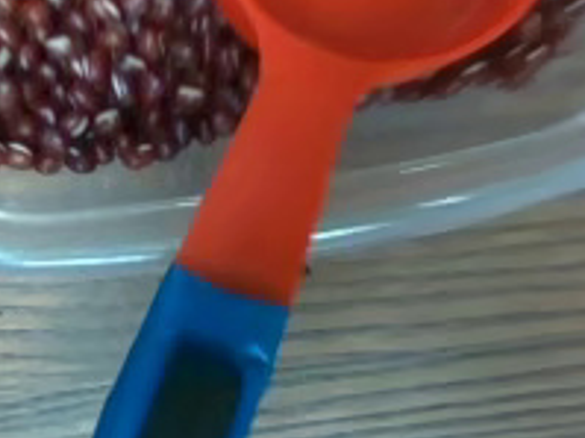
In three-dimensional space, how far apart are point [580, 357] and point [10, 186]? My estimate is 15.0 cm.
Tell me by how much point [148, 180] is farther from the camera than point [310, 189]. by 7.6 cm
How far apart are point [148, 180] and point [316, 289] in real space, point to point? approx 5.1 cm
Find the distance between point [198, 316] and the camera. Its depth is about 15.6 cm.
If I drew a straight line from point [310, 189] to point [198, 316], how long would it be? I'd say 2.8 cm.
